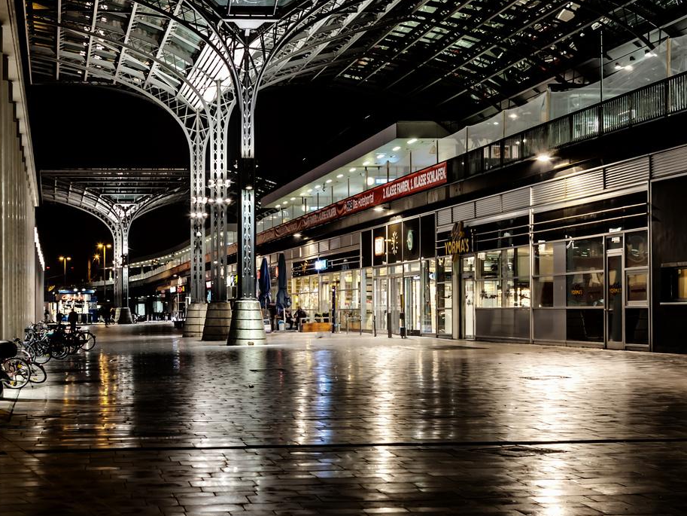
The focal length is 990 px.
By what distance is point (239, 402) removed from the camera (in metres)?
13.8

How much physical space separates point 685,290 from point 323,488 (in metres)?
20.5

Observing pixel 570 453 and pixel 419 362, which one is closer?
pixel 570 453

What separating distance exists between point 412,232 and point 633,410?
103 ft

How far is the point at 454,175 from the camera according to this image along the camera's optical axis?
38.7 meters

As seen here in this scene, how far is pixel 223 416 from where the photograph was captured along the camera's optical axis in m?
12.1

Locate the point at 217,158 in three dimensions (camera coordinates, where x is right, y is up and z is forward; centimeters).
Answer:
(-542, 427, 4290)

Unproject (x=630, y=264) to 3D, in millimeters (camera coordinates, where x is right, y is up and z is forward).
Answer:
(7978, -179, 27931)

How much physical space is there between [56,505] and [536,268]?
2761 cm

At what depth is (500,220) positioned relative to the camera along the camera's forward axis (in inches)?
1400

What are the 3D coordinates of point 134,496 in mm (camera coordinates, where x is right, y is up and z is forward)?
(-1492, -1701, 6981)

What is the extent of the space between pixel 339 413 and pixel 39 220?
70.3 metres

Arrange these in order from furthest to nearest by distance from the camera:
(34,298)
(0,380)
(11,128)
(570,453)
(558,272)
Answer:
(34,298), (558,272), (11,128), (0,380), (570,453)

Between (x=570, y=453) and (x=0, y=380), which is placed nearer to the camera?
(x=570, y=453)

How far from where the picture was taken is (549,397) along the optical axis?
14.4 meters

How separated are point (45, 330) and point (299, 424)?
74.6 feet

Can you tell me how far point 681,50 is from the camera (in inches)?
1192

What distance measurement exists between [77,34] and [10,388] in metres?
24.1

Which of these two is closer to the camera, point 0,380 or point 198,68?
point 0,380

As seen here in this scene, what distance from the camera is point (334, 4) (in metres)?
34.3

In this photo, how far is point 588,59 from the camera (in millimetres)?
39651

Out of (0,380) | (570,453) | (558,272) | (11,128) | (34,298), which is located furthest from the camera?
(34,298)

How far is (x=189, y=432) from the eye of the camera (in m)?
10.5
